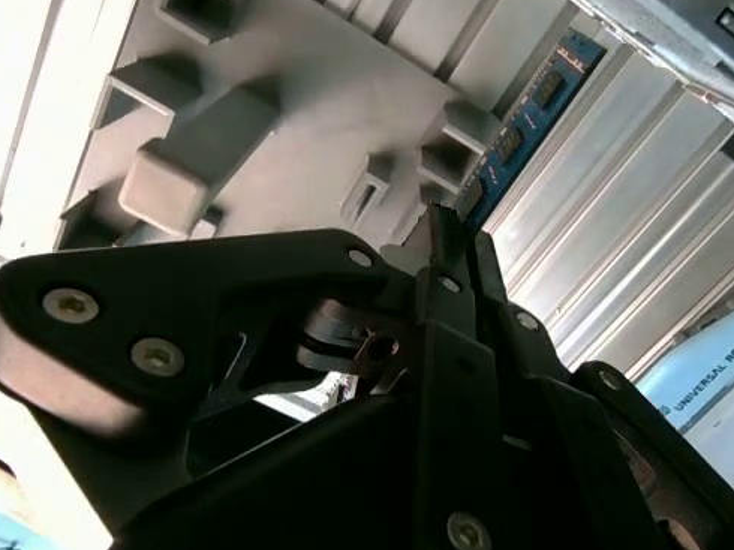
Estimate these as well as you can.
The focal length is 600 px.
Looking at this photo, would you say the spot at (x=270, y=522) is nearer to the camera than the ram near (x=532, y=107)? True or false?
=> True
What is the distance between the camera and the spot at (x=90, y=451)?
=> 2.9 inches
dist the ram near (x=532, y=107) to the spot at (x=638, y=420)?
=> 3.3 inches
